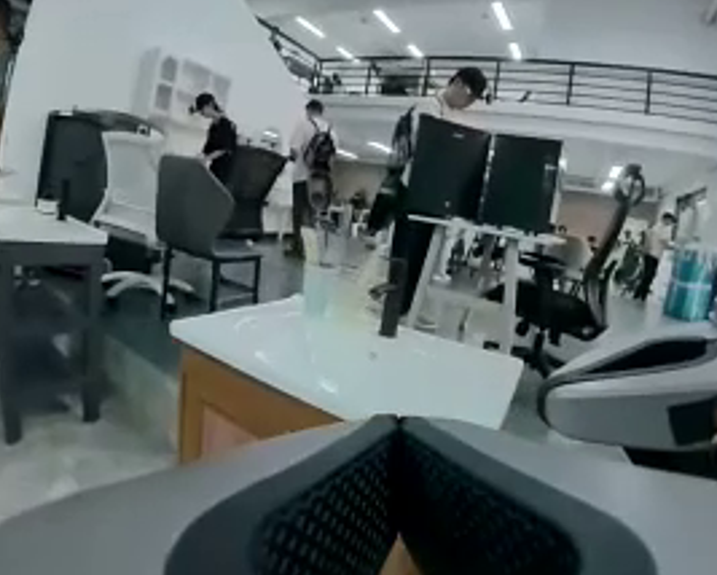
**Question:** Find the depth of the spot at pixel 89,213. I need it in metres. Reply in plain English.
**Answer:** Somewhere near 2.14 m.

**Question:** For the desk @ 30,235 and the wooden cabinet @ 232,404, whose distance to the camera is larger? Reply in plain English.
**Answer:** The desk is further away.

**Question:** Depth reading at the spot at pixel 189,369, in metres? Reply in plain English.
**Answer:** 0.77 m from the camera.

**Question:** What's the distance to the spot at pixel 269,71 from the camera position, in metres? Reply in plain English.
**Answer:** The spot at pixel 269,71 sits about 4.49 m away.

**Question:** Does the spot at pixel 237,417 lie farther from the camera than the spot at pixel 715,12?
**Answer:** No

